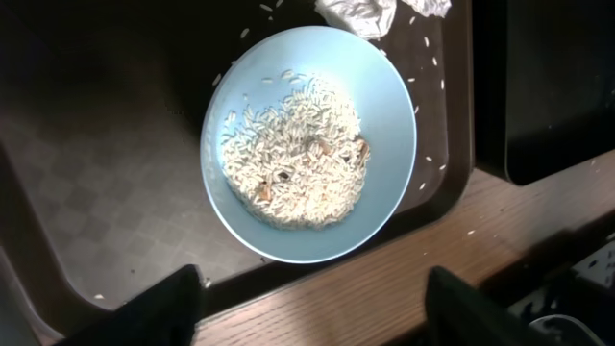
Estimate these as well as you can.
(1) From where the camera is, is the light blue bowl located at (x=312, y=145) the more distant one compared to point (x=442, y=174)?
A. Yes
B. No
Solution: B. No
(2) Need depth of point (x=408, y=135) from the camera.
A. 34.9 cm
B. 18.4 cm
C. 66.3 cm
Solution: B. 18.4 cm
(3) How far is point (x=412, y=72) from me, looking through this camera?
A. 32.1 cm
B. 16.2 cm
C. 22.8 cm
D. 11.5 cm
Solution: C. 22.8 cm
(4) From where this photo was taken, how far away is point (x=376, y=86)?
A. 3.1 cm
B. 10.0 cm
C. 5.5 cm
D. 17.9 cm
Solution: D. 17.9 cm
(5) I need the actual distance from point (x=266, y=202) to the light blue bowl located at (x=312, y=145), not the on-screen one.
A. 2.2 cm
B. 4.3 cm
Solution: B. 4.3 cm
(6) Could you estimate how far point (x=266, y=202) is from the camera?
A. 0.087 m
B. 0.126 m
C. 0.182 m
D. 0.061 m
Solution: C. 0.182 m
